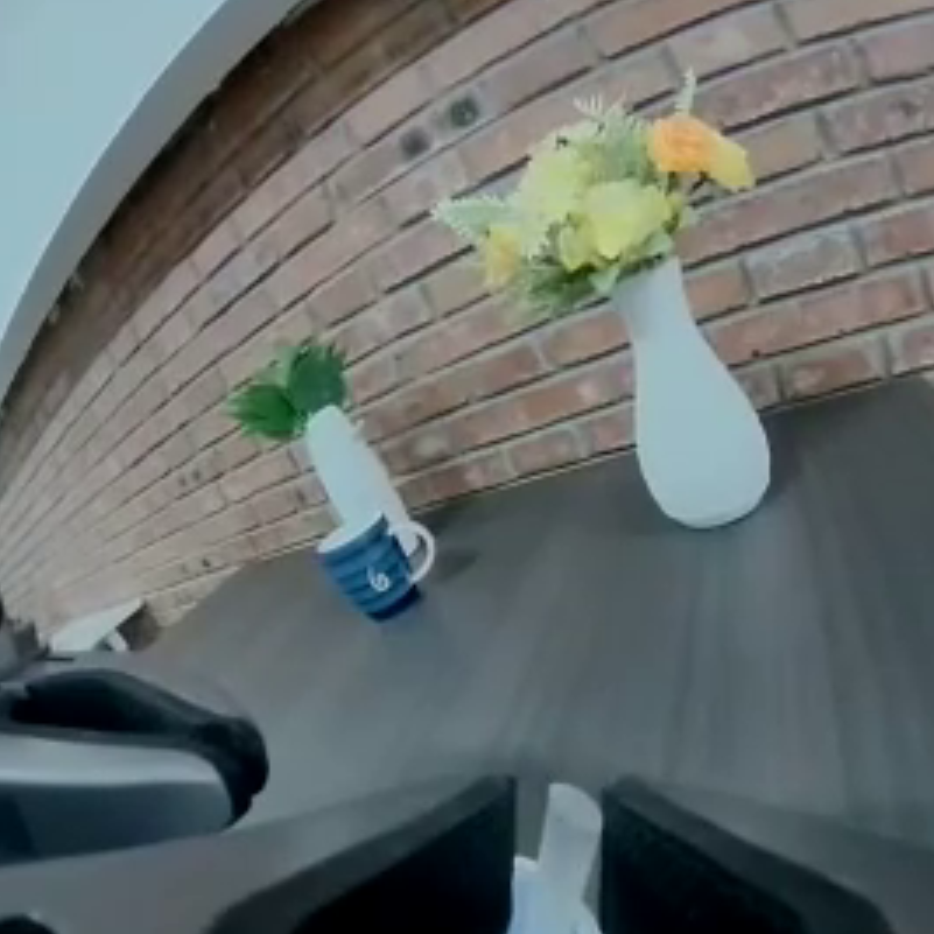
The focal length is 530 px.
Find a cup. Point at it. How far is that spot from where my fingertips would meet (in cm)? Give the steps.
Where the fingertips would meet: pixel (516, 772), depth ≈ 10.7 cm
Cup: pixel (365, 557), depth ≈ 49.0 cm
Forward = object depth − fingertip depth = 49.0 − 10.7 = 38.3 cm
Right of the fingertips ≈ -17.0 cm
Down from the fingertips ≈ -2.1 cm
Distance = √(forward² + right² + down²) = √(38.3² + (-17.0)² + (-2.1)²) = 42.0 cm
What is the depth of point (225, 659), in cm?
61.4
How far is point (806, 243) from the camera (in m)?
0.479
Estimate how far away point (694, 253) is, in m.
0.520
